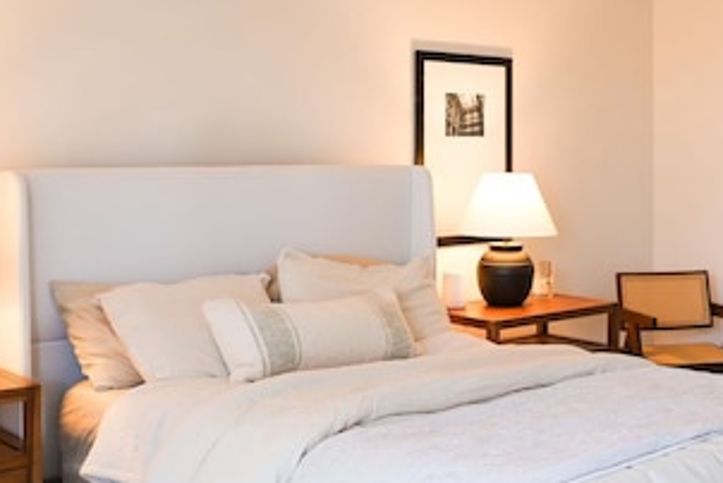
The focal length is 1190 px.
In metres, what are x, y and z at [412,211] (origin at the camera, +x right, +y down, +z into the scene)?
(0.21, -0.12, 4.77)

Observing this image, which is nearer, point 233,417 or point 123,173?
point 233,417

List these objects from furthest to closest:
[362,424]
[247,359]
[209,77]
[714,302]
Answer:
[714,302] > [209,77] > [247,359] > [362,424]

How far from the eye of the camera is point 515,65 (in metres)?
5.38

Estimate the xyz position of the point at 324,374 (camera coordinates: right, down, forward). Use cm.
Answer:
(-10, 37, 333)

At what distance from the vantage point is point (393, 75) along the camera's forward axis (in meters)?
4.91

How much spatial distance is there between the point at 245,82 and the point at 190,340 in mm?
1230

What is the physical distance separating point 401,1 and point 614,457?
283cm

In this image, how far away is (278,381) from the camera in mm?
3215

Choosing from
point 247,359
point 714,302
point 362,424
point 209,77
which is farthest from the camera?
point 714,302

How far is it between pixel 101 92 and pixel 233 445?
1704mm

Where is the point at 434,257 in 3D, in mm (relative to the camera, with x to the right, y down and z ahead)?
(283, 60, 4593)

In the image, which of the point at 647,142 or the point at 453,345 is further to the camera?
the point at 647,142

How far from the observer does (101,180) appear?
12.8 ft

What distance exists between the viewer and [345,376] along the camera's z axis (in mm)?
3334

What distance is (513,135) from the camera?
540 cm

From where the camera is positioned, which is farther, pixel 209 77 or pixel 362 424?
pixel 209 77

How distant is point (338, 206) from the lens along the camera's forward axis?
451 centimetres

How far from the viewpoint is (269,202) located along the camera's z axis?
4.31 meters

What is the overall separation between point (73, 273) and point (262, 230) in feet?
2.32

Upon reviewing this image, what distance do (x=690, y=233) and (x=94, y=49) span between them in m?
3.22

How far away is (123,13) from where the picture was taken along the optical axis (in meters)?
4.16

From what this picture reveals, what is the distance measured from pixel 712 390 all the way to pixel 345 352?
1098 mm
